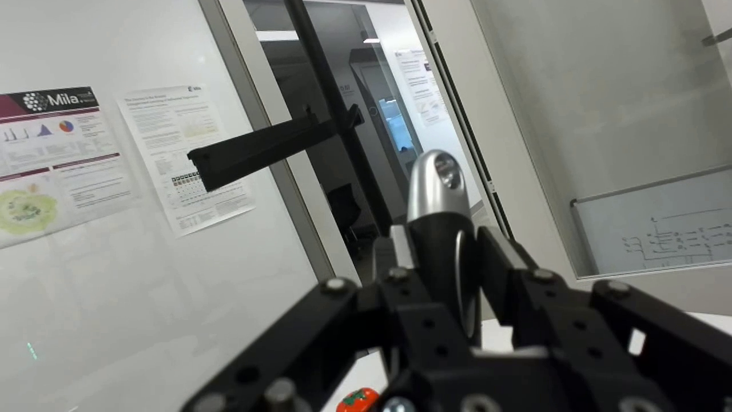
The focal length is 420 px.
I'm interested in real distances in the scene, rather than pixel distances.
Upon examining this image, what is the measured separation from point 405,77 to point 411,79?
0.078m

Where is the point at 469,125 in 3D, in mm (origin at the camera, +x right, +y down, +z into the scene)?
(399, -311, 1615)

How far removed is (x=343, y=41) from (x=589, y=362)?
13.099ft

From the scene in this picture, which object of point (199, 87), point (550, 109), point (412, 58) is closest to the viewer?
point (199, 87)

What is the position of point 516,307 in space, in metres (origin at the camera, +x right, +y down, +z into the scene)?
(0.048, 0.032, 0.133)

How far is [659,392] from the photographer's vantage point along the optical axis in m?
0.076

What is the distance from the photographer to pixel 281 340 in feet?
0.314

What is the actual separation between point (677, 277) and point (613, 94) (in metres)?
0.692

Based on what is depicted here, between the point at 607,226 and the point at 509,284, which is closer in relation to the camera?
the point at 509,284

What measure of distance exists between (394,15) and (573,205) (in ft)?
10.087

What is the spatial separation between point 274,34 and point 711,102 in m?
2.760

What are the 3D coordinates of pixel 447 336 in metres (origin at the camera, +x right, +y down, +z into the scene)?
(0.018, 0.029, 0.092)

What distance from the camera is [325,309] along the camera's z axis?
0.107 m

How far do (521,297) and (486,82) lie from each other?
152.1cm

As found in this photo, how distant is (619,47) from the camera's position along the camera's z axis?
138.7 cm

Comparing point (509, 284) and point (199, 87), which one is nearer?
point (509, 284)

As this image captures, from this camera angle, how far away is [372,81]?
395.7 cm

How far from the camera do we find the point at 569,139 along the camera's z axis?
5.183 ft

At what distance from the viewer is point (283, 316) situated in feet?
0.342

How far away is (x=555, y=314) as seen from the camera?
0.102 m

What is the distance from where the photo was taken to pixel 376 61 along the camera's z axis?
4.022m

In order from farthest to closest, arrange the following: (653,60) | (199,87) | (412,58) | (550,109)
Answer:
(412,58)
(550,109)
(653,60)
(199,87)
